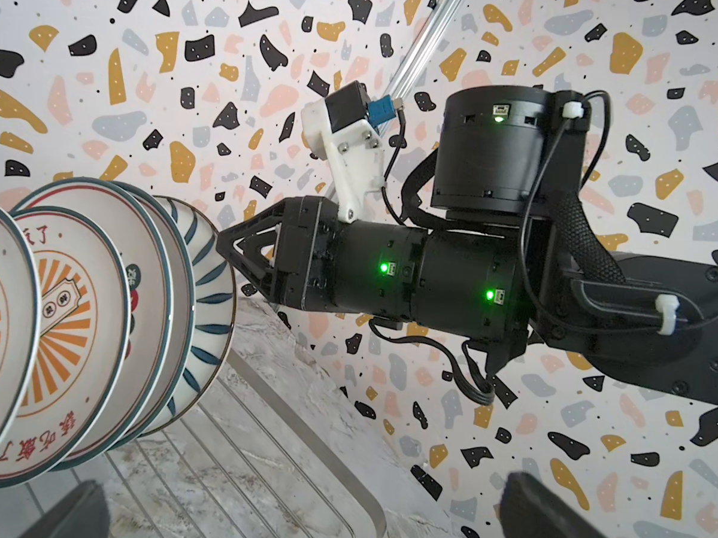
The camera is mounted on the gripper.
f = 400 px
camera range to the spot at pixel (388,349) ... 766 millimeters
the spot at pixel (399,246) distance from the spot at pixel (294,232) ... 64 millimeters
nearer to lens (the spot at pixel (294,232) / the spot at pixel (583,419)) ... the spot at pixel (294,232)
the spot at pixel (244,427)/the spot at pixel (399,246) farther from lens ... the spot at pixel (244,427)
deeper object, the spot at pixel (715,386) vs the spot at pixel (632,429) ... the spot at pixel (632,429)
